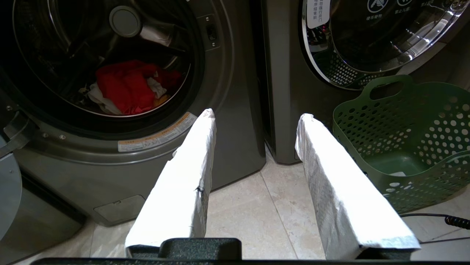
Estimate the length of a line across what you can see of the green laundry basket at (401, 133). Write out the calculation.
True size ≈ 39.7 cm
Opposite edges: (401, 75), (401, 212)
Apparent size = 212 - 75 = 137 px
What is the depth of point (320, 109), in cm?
74.7
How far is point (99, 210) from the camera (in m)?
0.784
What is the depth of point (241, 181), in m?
0.924
